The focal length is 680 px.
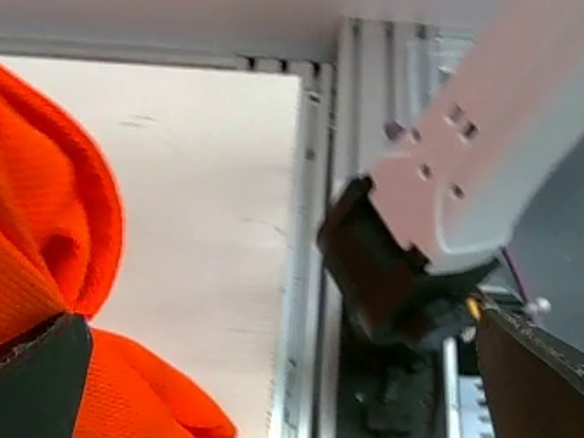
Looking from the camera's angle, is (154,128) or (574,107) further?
(154,128)

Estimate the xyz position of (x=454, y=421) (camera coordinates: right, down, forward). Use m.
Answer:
(0.101, 0.127, 0.419)

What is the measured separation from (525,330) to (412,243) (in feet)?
0.616

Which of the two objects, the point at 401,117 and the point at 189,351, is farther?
the point at 401,117

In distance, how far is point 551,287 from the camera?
472mm

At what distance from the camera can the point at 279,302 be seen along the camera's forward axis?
1.521 ft

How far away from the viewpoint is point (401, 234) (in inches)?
12.47

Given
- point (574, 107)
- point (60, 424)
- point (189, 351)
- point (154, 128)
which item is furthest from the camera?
point (154, 128)

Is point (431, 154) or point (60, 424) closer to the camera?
point (60, 424)

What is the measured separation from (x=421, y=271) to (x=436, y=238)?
0.020 meters

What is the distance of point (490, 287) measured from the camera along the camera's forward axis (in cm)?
47.2

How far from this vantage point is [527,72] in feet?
0.864

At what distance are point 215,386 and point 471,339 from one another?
0.571 ft

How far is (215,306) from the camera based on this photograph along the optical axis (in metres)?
0.459

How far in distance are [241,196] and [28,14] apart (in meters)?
0.289

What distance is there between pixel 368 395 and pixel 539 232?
184mm

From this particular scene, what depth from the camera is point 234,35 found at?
0.625 metres

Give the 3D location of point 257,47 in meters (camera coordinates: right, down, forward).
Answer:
(-0.034, -0.160, 0.631)

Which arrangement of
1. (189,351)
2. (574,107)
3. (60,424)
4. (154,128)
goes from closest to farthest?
(60,424) < (574,107) < (189,351) < (154,128)

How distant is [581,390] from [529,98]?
7.44 inches

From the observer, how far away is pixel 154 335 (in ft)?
1.457

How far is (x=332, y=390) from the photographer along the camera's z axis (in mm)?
428

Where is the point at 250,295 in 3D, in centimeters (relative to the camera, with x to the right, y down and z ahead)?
(-3.1, 5.2, 46.6)
